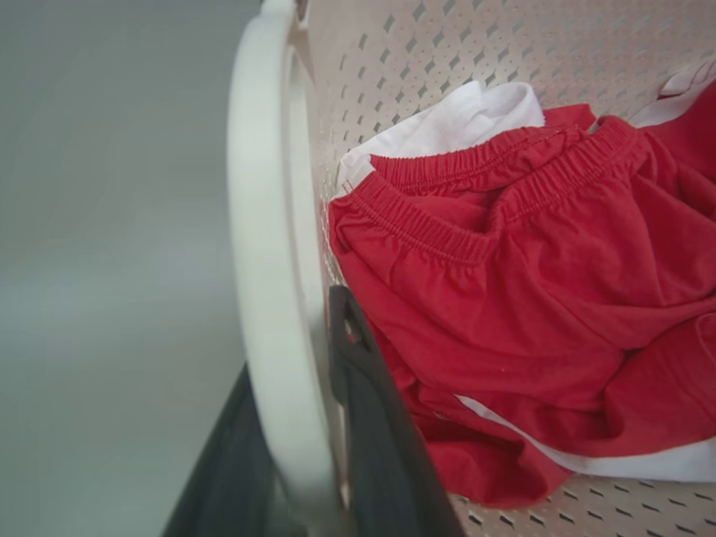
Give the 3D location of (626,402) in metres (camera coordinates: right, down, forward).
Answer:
(0.118, 0.059, 0.167)

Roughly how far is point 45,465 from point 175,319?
17.5cm

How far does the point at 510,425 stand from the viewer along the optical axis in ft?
0.547

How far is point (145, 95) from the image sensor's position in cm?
32.0

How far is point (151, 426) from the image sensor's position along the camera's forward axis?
0.282 metres

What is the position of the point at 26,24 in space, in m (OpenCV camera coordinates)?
(-0.311, -0.233, 0.300)

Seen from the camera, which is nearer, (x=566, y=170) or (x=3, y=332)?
(x=566, y=170)

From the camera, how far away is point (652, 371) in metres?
0.169

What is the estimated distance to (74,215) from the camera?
310mm

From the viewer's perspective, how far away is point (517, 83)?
0.667ft

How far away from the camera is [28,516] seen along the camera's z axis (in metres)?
0.257

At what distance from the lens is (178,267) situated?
29.8cm

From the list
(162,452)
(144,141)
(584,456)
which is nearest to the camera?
(584,456)

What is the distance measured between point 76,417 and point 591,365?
0.383 metres

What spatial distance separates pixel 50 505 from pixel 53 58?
0.406m

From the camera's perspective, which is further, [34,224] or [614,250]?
[34,224]

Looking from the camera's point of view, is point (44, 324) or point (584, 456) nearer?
point (584, 456)

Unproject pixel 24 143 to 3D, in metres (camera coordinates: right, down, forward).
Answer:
(-0.312, -0.120, 0.301)

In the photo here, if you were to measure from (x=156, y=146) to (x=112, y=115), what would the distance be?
0.164ft

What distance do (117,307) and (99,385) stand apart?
0.072m

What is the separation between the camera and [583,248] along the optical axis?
170mm

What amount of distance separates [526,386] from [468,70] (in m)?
0.156

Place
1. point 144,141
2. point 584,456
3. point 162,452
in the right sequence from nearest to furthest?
point 584,456, point 162,452, point 144,141
